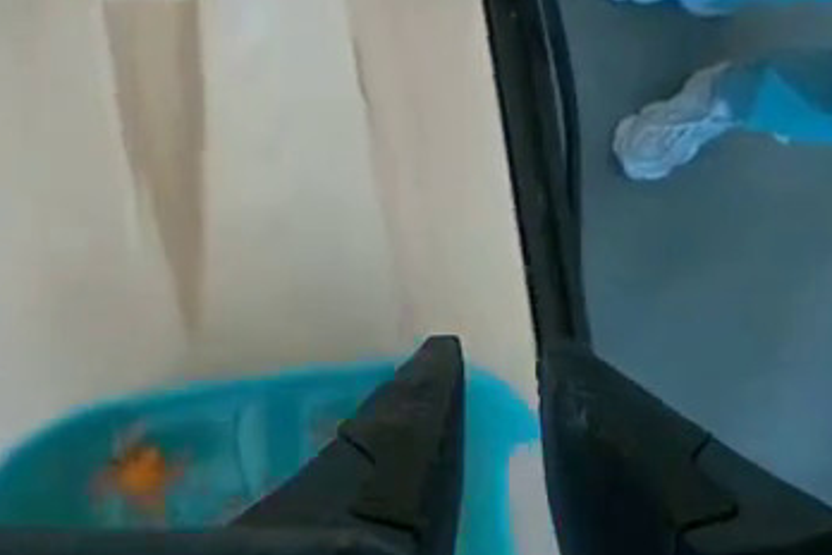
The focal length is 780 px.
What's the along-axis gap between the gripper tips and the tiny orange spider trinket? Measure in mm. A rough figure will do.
114
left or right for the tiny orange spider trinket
left
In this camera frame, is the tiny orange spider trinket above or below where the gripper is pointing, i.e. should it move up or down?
down
